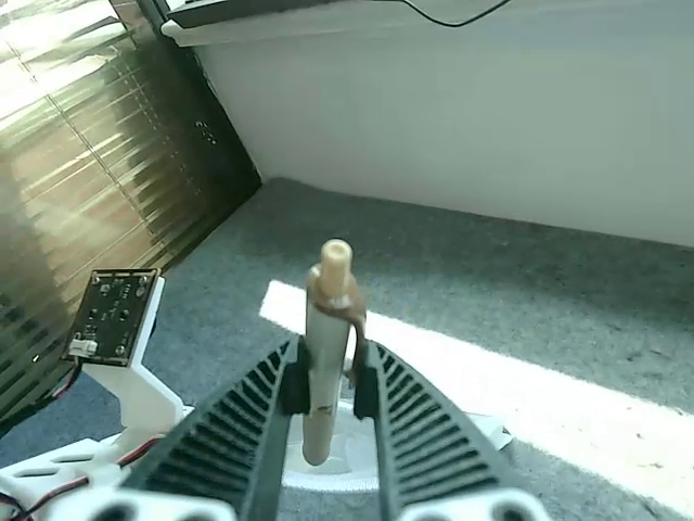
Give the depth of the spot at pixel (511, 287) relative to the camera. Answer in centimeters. Approximately 50.3 cm
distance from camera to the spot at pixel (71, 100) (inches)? Approximately 24.2 in
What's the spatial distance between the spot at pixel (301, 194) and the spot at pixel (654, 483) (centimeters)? Approximately 57.2 cm
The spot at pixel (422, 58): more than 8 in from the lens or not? Yes
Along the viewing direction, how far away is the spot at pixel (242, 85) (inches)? Approximately 26.6 in
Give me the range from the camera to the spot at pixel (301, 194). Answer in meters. Approximately 0.758 m
